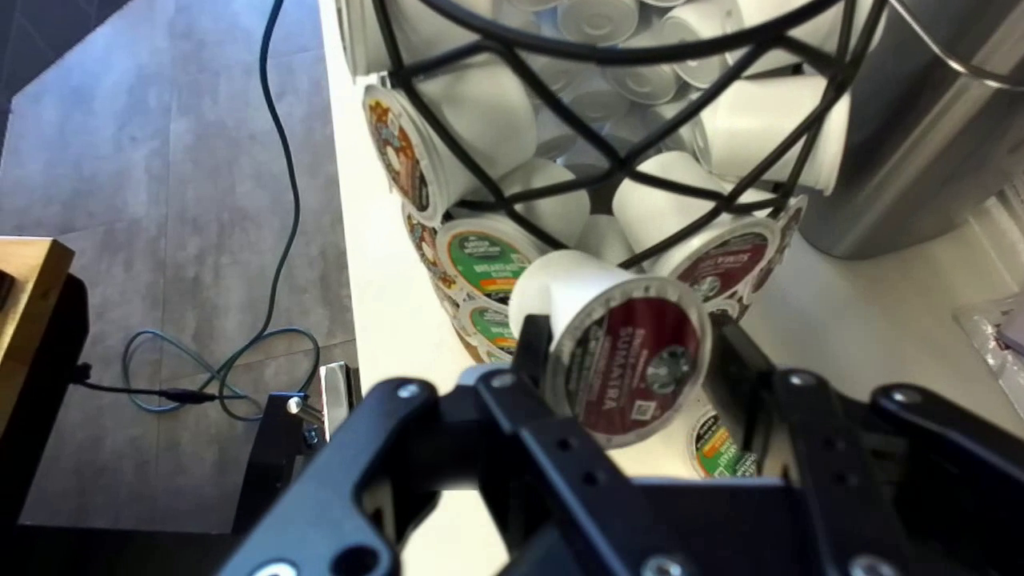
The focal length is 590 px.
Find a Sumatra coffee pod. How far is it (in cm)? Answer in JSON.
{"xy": [630, 325], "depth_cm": 15.1}
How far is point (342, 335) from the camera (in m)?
1.335
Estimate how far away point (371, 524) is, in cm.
8.6
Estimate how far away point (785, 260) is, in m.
0.398
